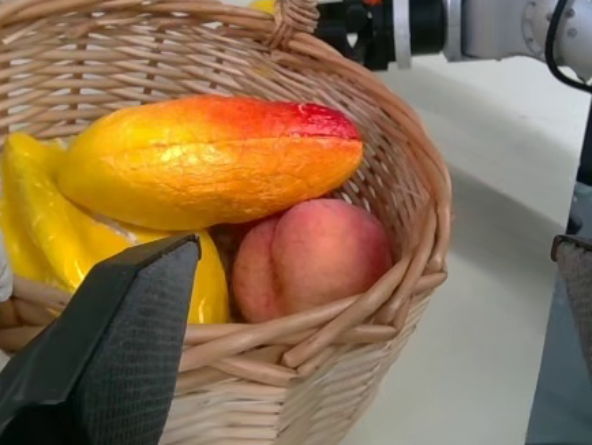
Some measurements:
> I need to know which is nearer the camera, pixel x=483, y=156 or pixel x=427, y=145.
Pixel x=427, y=145
> If you stretched a string from pixel x=483, y=156 straight to the pink peach at x=308, y=268, how long would it be?
About 25.4 centimeters
> Need depth of the pink peach at x=308, y=268 from the camera.
About 20.5 centimeters
> camera distance: pixel x=83, y=90 less than pixel x=557, y=198? Return a boolean.
True
